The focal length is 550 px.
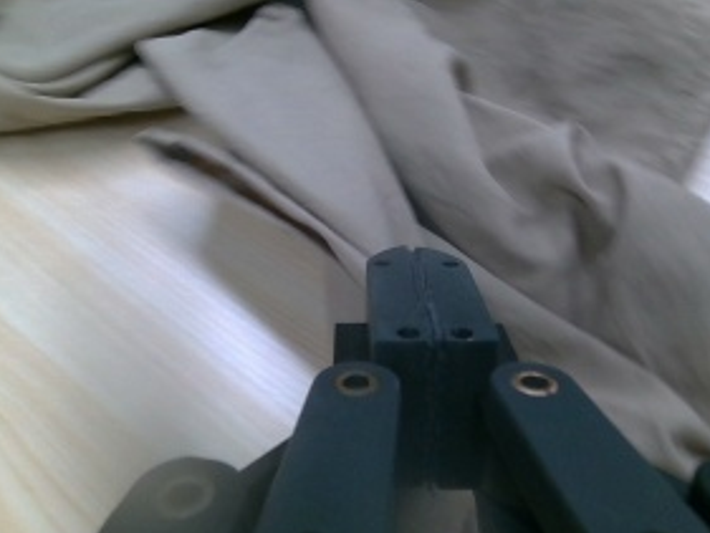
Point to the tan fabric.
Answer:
[536,185]

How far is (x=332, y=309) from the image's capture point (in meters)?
0.179

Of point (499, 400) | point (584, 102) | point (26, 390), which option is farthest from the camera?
point (584, 102)

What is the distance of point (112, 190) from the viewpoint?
0.212 metres

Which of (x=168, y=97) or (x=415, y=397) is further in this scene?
(x=168, y=97)

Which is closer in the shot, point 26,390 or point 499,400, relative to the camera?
point 499,400

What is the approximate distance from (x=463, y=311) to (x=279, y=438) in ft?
0.295

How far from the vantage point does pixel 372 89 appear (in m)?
0.201

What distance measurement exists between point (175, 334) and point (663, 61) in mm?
208

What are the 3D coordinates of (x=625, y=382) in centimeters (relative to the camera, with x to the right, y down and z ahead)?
(6.2, 2.7, 12.5)

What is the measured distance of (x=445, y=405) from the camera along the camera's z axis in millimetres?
81

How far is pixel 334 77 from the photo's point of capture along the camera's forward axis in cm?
21.2

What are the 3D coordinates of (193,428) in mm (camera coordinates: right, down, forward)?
(-47, 47, 160)

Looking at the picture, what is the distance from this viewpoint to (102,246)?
19.8 centimetres

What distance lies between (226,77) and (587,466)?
20.5 cm

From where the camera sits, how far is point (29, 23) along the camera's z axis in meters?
0.261

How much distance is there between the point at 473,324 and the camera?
0.275 feet

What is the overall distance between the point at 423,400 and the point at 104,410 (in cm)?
12.1
